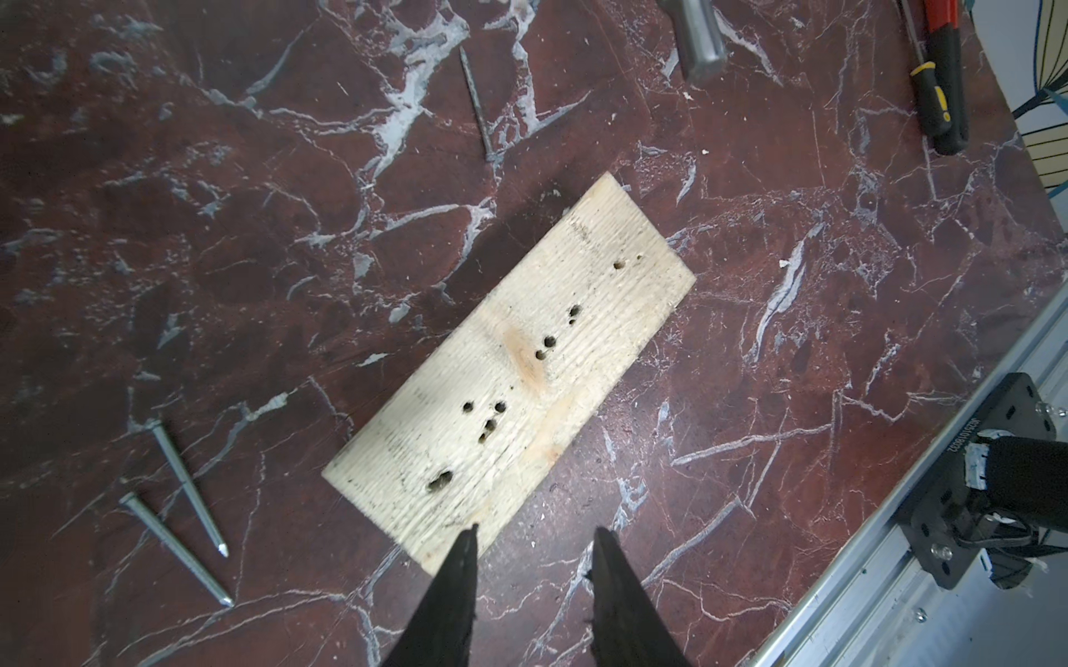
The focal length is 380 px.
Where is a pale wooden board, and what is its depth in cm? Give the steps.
Position in the image: (417, 441)
Edge pixels: (384, 531), (660, 235)
Apparent size = sqrt((660 - 384)**2 + (531 - 235)**2) = 405 px
Actual size ~ 19.9 cm
Distance = focal length * actual size / apparent size = 380 * 19.9 / 405 = 18.7 cm
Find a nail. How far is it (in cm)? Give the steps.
Position in the image: (131, 501)
Edge pixels: (125, 495), (232, 603)
Apparent size = sqrt((232 - 125)**2 + (603 - 495)**2) = 152 px
Actual size ~ 6.8 cm
Distance = focal length * actual size / apparent size = 380 * 6.8 / 152 = 17.0 cm
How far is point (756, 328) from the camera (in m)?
0.278
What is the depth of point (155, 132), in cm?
18.7
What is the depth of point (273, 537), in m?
0.188
